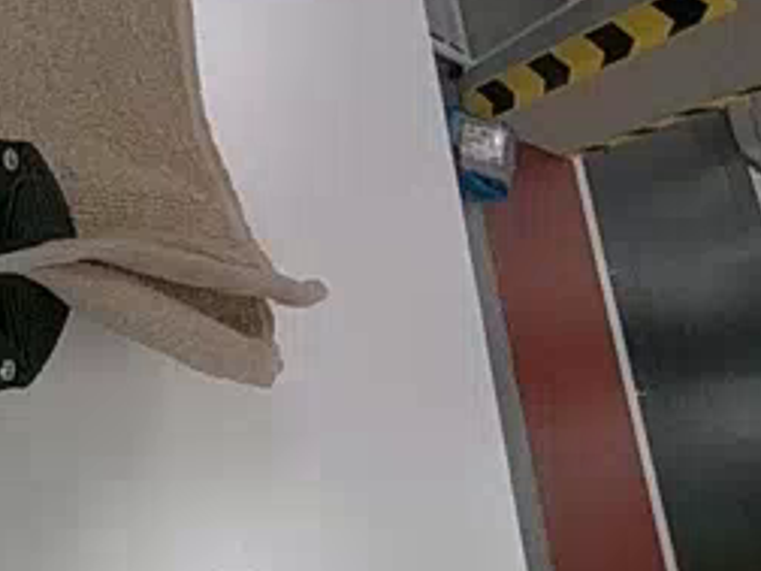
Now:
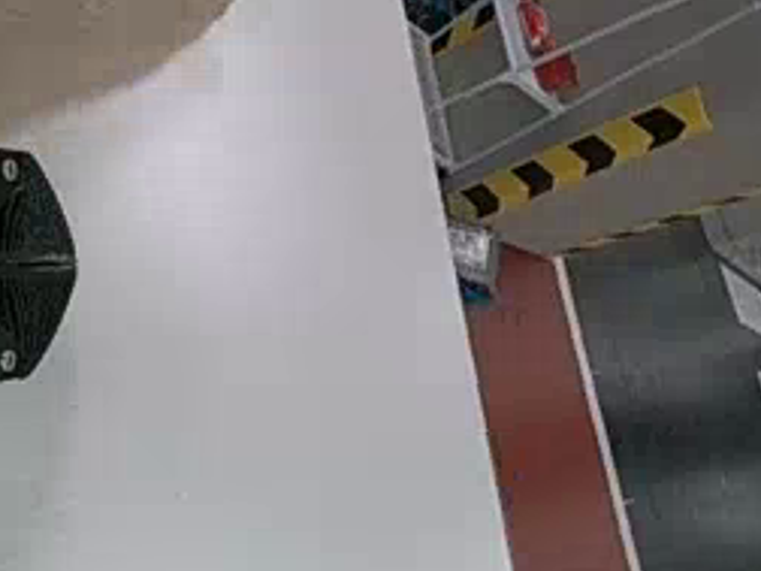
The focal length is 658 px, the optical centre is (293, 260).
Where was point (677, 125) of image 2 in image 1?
[699, 7]
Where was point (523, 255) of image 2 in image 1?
[541, 154]
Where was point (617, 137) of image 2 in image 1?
[636, 23]
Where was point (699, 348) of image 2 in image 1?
[722, 252]
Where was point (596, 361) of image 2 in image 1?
[614, 264]
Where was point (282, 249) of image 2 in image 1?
[269, 36]
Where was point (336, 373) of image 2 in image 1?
[320, 145]
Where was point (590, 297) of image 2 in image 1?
[610, 199]
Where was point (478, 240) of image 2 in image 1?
[494, 135]
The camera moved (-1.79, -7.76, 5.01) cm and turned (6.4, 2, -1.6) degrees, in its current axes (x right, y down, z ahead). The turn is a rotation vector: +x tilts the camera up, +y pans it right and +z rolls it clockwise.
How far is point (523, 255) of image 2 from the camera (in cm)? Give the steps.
In image 1: (541, 154)
Lens distortion: small
Without the rotation = (541, 154) rotated by (-6.4, -2, 1.6) degrees = (514, 236)
Shift in y = 236 - 255 = -19 px
Pixels from centre = 236 - 260 = -24 px
Depth = (focal length * move down - pixels from centre * move ahead) / shift = (658 * (-7.76) - (-24) * 5.01) / (-19) = (-5106.08 - (-120.24)) / (-19) = -4985.84 / (-19) = 262.4 cm
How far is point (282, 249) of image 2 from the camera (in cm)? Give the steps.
In image 1: (269, 36)
Lens distortion: small
Without the rotation = (269, 36) rotated by (-6.4, -2, 1.6) degrees = (252, 114)
Shift in y = 114 - 249 = -135 px
Pixels from centre = 114 - 260 = -146 px
Depth = (focal length * move down - pixels from centre * move ahead) / shift = (658 * (-7.76) - (-146) * 5.01) / (-135) = (-5106.08 - (-731.46)) / (-135) = -4374.62 / (-135) = 32.4 cm
